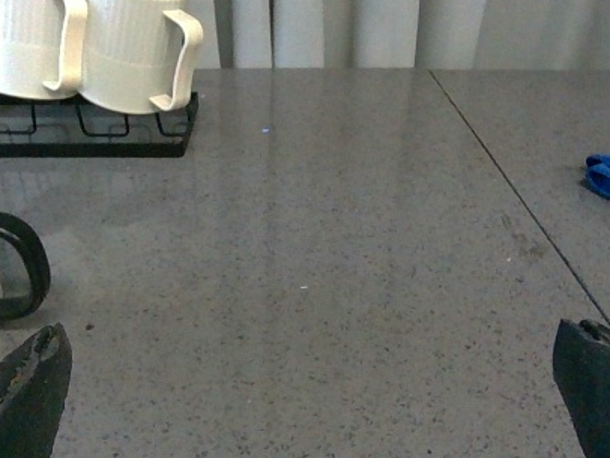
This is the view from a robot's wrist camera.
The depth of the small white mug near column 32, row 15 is 18.0 inches.
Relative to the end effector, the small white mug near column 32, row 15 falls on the left.
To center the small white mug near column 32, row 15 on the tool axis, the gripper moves 6.8 inches left and 1.4 inches down.
